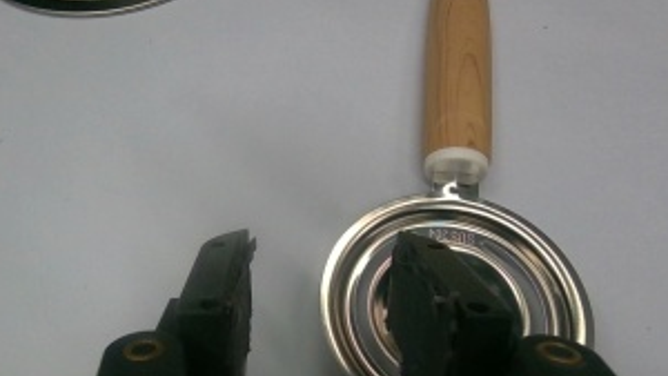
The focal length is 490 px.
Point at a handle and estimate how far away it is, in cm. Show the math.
Pixel: (459, 23)
Opposite edges: (426, 84), (490, 84)
Apparent size = 490 - 426 = 64 px
True size ≈ 2.1 cm
Distance from the camera = focal length * true size / apparent size = 490 * 2.1 / 64 = 16.1 cm
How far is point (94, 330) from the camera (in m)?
0.153
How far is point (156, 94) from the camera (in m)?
0.191
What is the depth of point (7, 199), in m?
0.175
